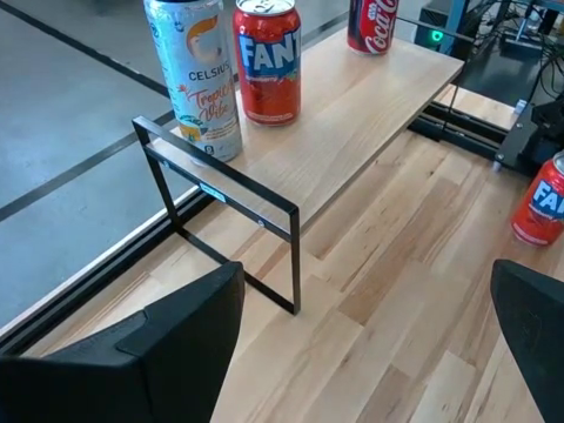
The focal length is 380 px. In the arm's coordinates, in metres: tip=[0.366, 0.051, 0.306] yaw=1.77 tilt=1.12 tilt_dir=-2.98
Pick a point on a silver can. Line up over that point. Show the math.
Silver can: at (186, 25)
Going straight down, the gripper lands: below the picture
Error right in the picture ~ -0.118 m
Error up in the picture ~ 0.229 m
Picture right, in the arm's axes = (cos(yaw), sin(yaw)) = (cos(1.77), sin(1.77)) = (-0.198, 0.980)
Picture up, in the arm's axes = (-sin(yaw), cos(yaw)) = (-0.980, -0.198)
Move = error right * picture right + error up * picture up = -0.118 * (-0.198, 0.980) + 0.229 * (-0.980, -0.198) = (-0.201, -0.161) m
Target = tip + move = (0.366, 0.051) + (-0.201, -0.161) = (0.165, -0.110) m
Distance to move = sqrt((-0.201)**2 + (-0.161)**2) = 0.258 m
Lined up to begin with (within 0.02 m)? 0.258 >= 0.02, so no
